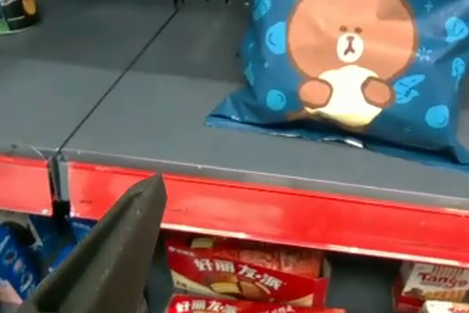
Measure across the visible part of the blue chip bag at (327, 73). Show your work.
Actual size ≈ 16.0 cm
Endpoints: (244, 73), (463, 75)
Apparent size = √((463 - 244)² + (75 - 73)²) = 219 px
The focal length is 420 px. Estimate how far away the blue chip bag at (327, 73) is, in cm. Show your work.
Distance = focal length × actual size / apparent size = 420 × 16.0 / 219 = 30.7 cm
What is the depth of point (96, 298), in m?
0.079
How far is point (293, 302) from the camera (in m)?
0.637
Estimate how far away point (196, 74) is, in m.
0.387
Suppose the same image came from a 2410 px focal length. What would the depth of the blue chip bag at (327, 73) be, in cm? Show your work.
Distance = focal length × actual size / apparent size = 2410 × 16.0 / 219 = 176.1 cm
